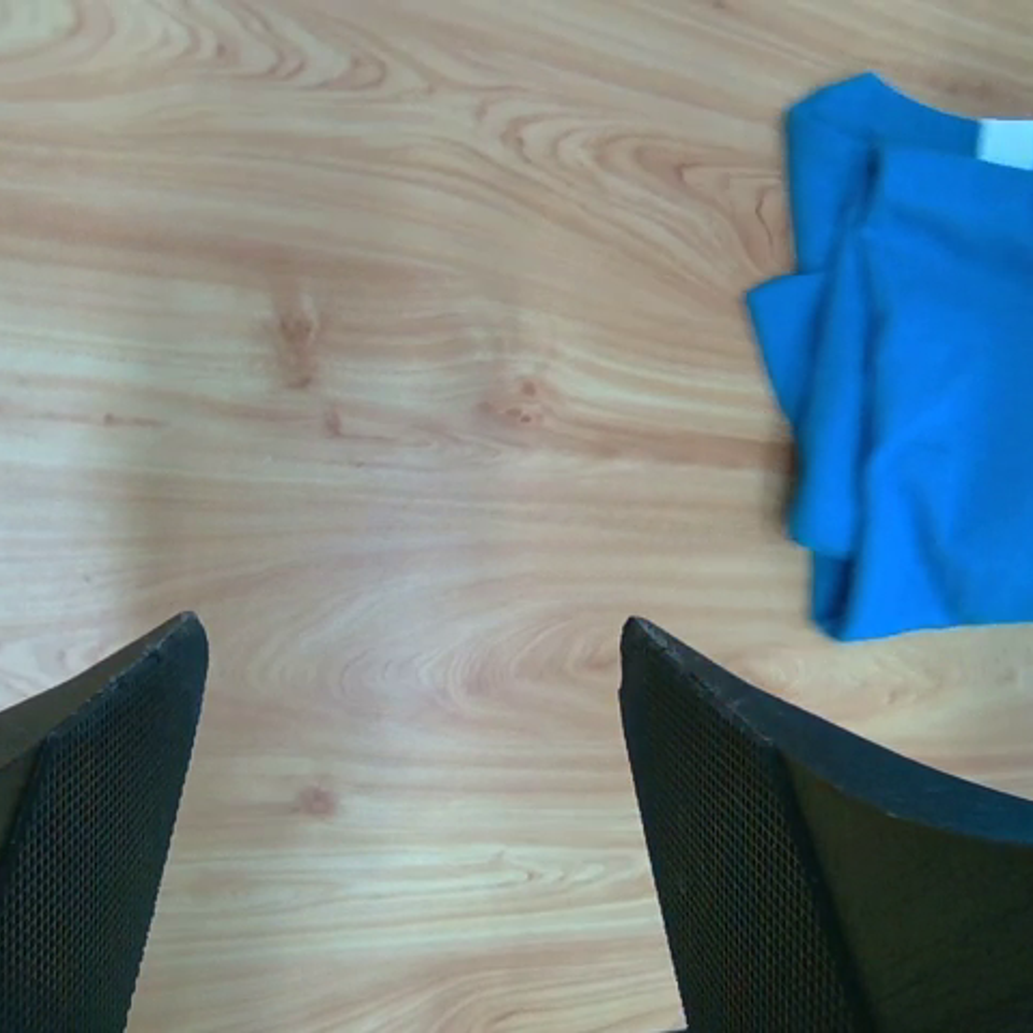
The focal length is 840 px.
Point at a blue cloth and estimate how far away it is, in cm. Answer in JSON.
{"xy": [926, 338], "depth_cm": 35.1}
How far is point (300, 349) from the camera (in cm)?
29.7
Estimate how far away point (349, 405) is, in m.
0.304
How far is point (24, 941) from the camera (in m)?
0.079
